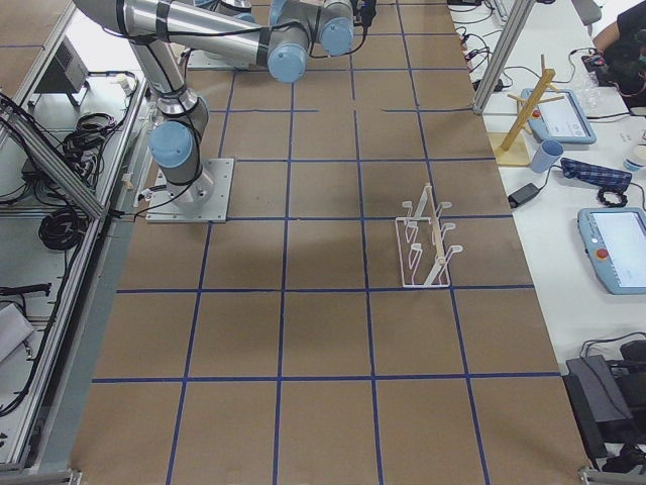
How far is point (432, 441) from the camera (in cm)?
87.3
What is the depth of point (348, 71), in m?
1.534
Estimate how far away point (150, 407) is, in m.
0.913
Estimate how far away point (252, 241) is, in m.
1.144
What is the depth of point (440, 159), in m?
1.300
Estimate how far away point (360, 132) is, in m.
1.361
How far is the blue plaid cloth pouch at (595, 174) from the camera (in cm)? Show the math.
Edge pixels: (560, 165), (630, 183)
Physical span ≈ 24.4 cm
Apparent span = sqrt((630 - 560)^2 + (183 - 165)^2) = 72 px
Focal length ≈ 370 px
Depth = focal length * physical span / apparent span = 370 * 24.4 / 72 = 125.4 cm
